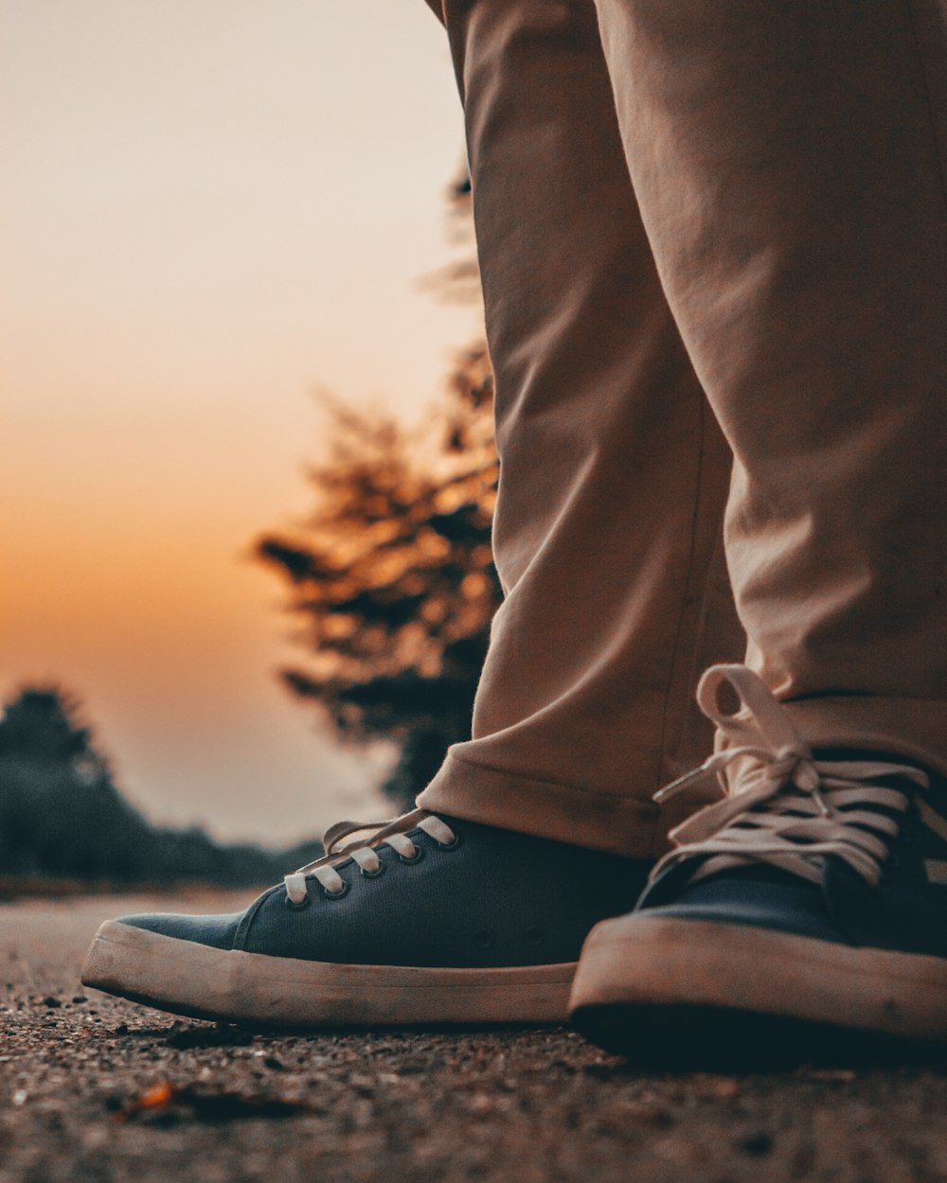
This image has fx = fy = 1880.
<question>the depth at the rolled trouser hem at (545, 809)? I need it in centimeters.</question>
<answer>82 centimeters.</answer>
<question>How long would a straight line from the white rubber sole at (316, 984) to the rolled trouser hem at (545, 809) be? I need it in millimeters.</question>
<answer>124 millimeters.</answer>
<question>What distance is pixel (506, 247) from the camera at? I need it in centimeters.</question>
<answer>89 centimeters.</answer>
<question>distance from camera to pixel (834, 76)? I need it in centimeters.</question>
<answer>72 centimeters.</answer>
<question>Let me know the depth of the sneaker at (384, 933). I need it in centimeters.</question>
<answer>81 centimeters.</answer>
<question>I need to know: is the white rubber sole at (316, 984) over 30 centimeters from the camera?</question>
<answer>Yes.</answer>
